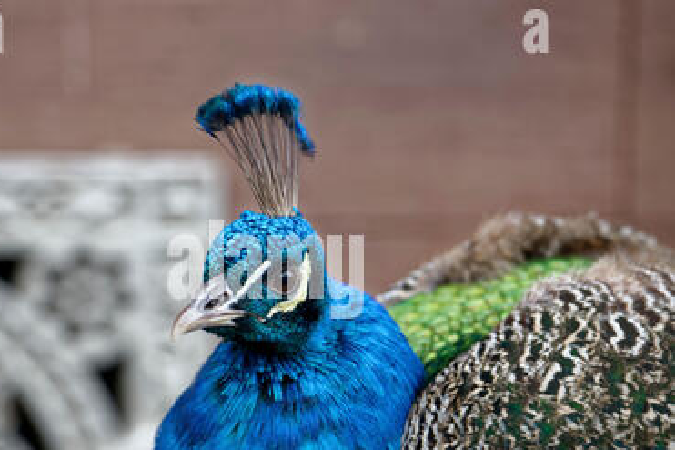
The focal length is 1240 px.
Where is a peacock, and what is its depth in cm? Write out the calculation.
Pixel: (415, 379)
Opposite edges: (175, 336), (670, 409)
Size in pixels = sqrt((670 - 175)^2 + (409 - 336)^2) = 500 px
Actual size ≈ 22.0 cm
Distance from the camera = focal length * actual size / size in pixels = 1240 * 22.0 / 500 = 54.6 cm
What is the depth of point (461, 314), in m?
0.636
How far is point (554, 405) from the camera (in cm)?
53.8
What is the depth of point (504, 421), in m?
0.542
